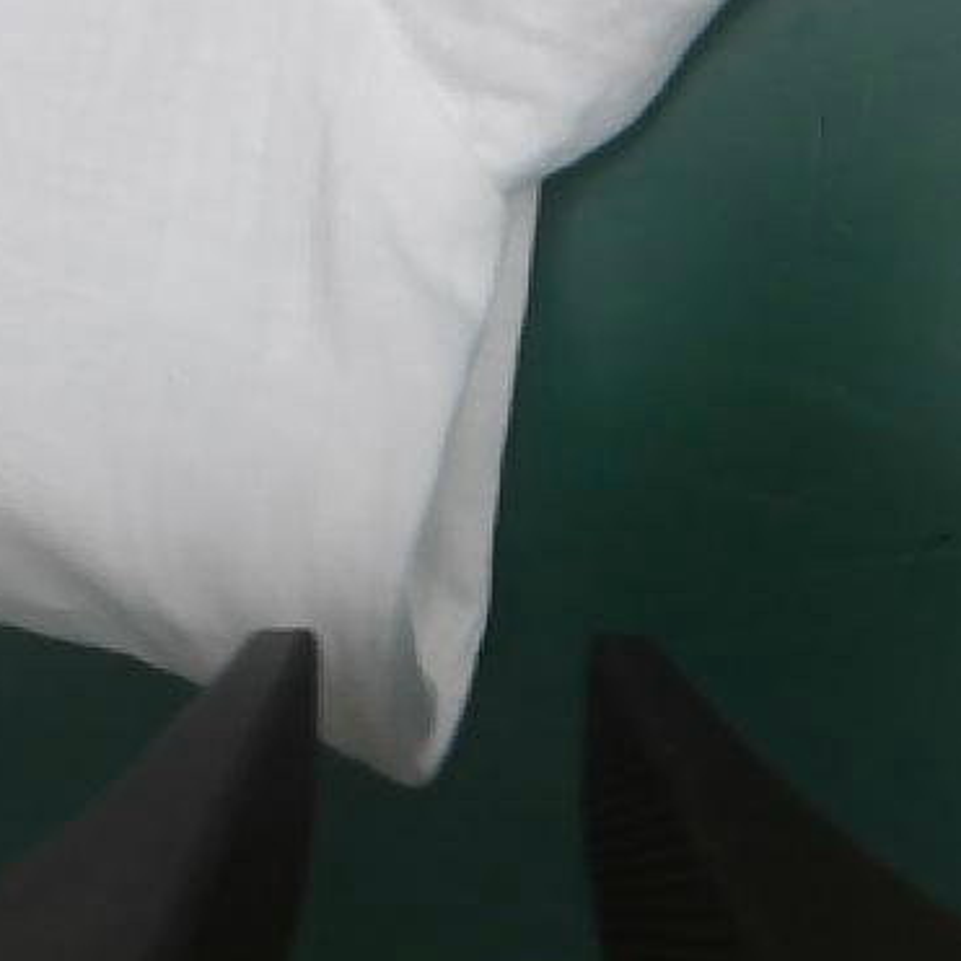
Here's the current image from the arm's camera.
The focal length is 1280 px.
I need to center on the T-shirt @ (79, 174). Shift left or right?
Left.

According to the camera on the gripper, do we move up or down to point at the T-shirt?
Up.

The T-shirt — how far ahead of the fingertips along the approach axis?
~7.2 cm.

